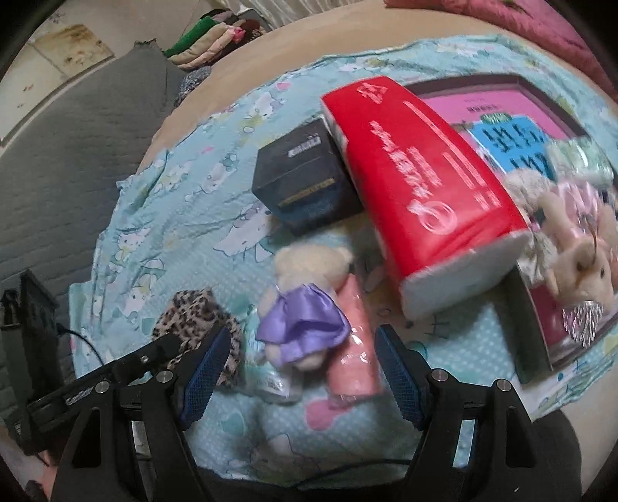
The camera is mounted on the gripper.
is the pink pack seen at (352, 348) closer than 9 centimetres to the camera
nope

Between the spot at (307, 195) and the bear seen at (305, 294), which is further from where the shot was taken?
the spot at (307, 195)

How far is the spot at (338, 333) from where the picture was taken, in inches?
about 5.3 inches

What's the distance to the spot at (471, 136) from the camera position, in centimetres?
about 17.5 centimetres

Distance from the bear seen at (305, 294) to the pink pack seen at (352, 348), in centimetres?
about 4.9 centimetres

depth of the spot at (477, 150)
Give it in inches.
about 6.6 inches

